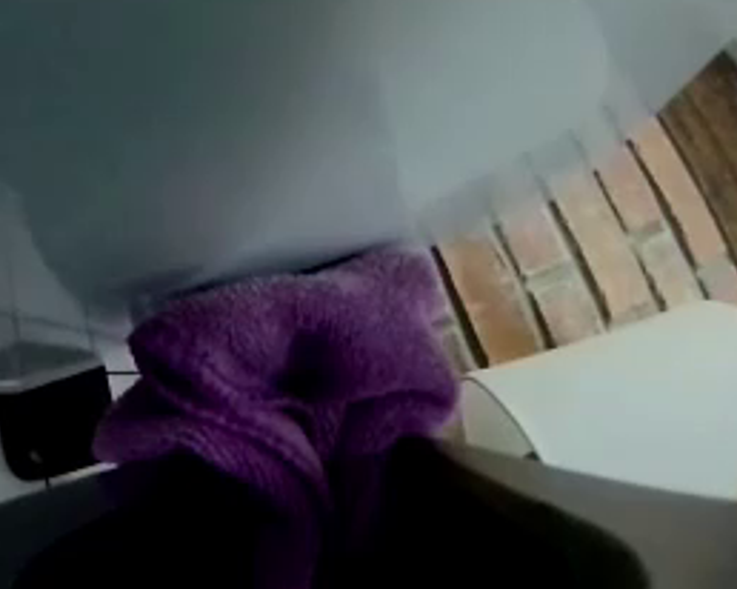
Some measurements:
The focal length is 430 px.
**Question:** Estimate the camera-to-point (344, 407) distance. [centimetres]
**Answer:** ~9.7 centimetres

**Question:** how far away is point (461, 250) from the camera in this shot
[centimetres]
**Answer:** ~36.3 centimetres

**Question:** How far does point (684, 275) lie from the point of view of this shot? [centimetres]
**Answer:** ~37.1 centimetres

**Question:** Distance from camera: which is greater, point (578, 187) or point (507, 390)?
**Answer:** Point (578, 187)

